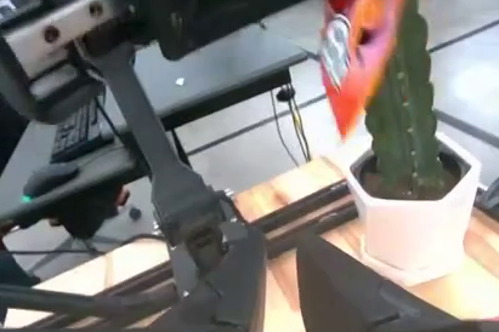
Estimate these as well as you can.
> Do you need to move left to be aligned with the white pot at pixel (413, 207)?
no
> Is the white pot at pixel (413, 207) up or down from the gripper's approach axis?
down
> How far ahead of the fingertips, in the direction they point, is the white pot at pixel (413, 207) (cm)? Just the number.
26.6
